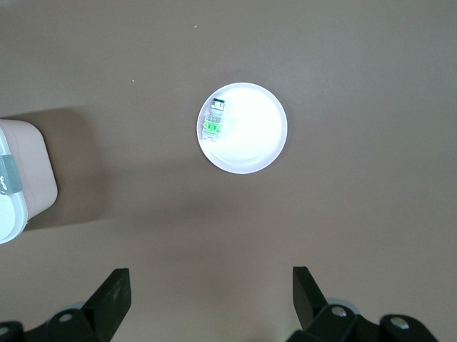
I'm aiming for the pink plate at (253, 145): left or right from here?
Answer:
right
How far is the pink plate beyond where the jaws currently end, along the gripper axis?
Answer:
16.9 inches
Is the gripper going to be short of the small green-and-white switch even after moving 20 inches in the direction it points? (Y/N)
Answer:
N
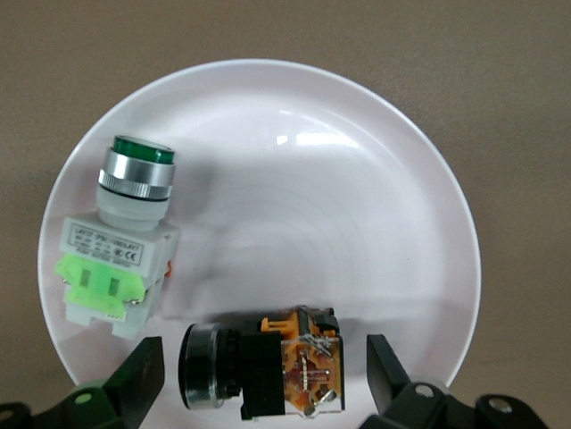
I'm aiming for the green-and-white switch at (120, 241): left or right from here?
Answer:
left
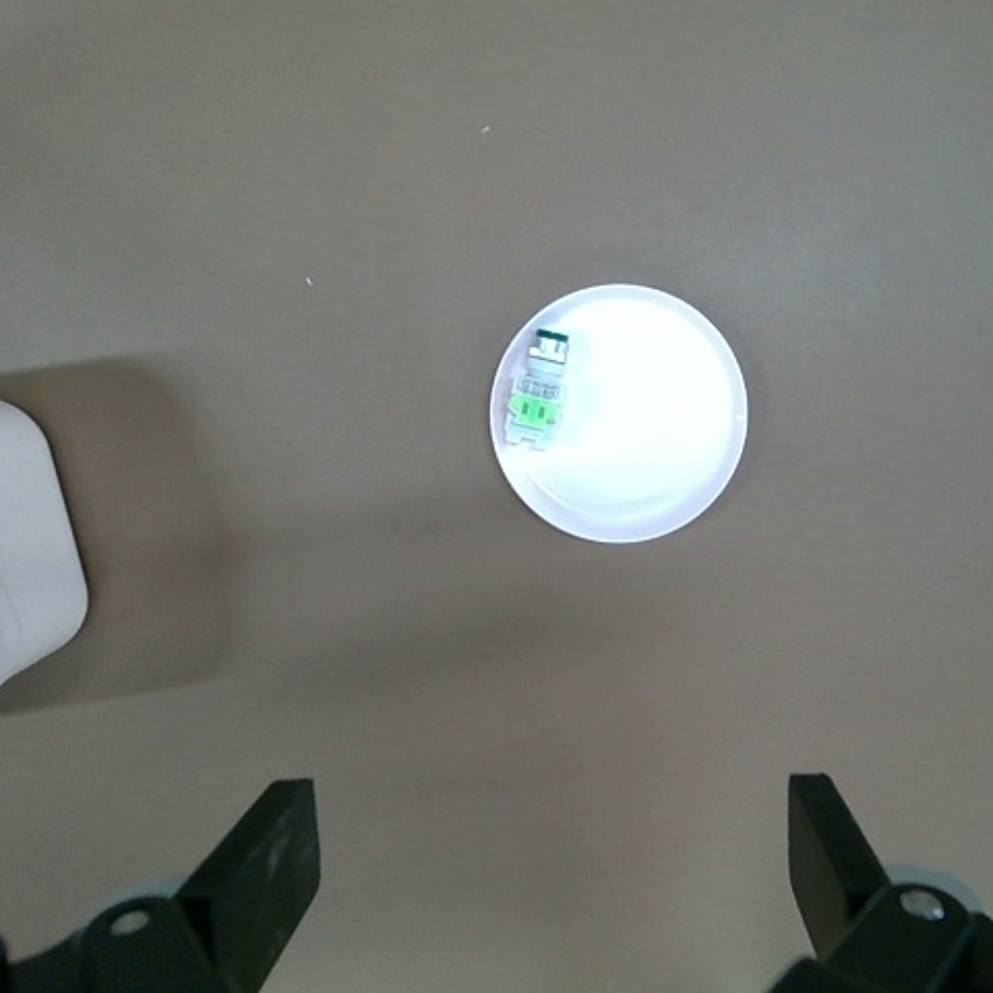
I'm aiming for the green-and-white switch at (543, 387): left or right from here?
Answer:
left
